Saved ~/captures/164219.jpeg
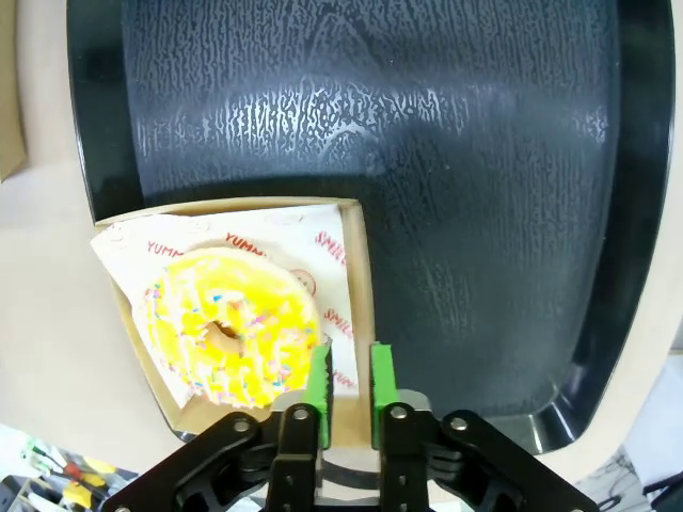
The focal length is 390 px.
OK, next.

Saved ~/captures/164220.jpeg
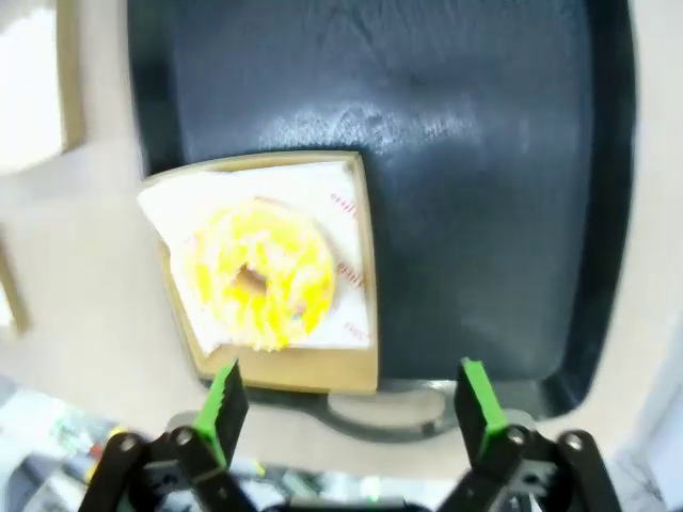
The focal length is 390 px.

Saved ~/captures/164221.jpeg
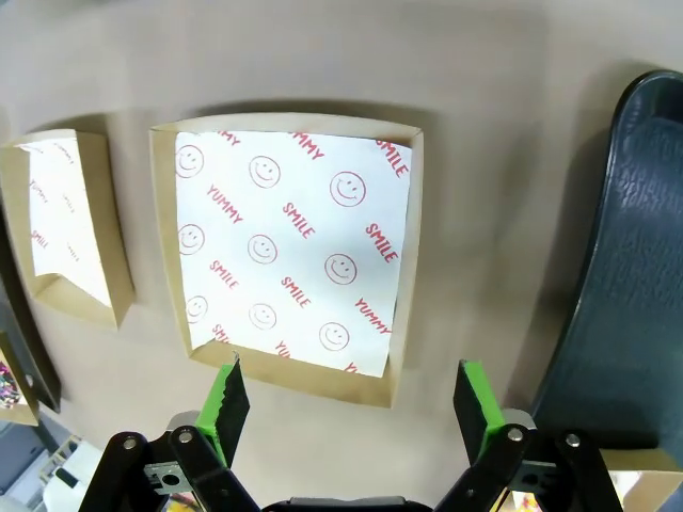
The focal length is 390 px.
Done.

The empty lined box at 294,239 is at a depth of 20.4 cm.
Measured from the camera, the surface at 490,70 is 14.5 cm away.
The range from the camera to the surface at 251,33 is 16.5 cm.
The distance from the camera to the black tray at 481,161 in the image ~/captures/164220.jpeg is 20.1 cm.
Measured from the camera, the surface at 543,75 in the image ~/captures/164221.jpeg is 13.8 cm away.
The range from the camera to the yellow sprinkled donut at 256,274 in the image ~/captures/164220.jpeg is 21.6 cm.
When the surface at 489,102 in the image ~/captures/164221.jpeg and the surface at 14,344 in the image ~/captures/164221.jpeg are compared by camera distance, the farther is the surface at 14,344 in the image ~/captures/164221.jpeg.
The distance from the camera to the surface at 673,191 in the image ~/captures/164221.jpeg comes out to 13.2 cm.
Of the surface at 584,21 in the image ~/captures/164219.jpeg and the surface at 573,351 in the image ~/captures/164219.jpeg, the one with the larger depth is the surface at 573,351 in the image ~/captures/164219.jpeg.
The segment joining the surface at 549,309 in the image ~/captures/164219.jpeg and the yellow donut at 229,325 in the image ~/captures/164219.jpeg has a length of 17.2 cm.
